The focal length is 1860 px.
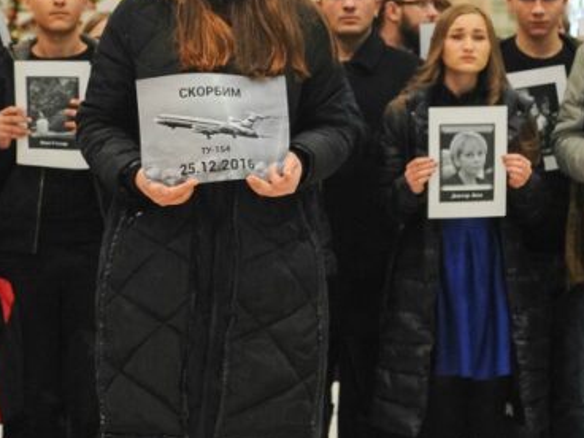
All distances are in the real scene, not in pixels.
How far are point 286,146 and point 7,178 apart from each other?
1964 mm

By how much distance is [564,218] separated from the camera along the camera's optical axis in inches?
205

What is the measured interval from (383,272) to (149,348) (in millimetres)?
1942

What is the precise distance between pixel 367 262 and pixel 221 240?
185 centimetres

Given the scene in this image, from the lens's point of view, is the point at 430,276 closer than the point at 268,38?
No

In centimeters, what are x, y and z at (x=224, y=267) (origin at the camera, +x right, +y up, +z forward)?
(-12, -9, 337)

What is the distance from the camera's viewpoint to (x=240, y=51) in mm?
3355

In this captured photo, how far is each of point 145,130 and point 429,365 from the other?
174cm

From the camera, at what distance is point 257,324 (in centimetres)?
333

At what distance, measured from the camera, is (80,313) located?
16.4ft

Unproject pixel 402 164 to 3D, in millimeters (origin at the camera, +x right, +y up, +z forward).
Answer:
(292, 145, 4949)

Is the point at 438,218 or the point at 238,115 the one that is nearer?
the point at 238,115

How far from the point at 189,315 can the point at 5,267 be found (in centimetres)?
185

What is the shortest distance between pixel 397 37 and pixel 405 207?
1.06 m

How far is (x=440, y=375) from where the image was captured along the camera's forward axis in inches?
192

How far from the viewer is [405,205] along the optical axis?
487 centimetres

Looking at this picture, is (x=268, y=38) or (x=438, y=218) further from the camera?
(x=438, y=218)

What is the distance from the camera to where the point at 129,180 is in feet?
11.0

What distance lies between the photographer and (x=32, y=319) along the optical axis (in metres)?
5.04

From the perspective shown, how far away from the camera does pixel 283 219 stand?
11.1 ft

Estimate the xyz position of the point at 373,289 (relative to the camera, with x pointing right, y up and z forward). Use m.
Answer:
(0.23, -0.20, 5.22)
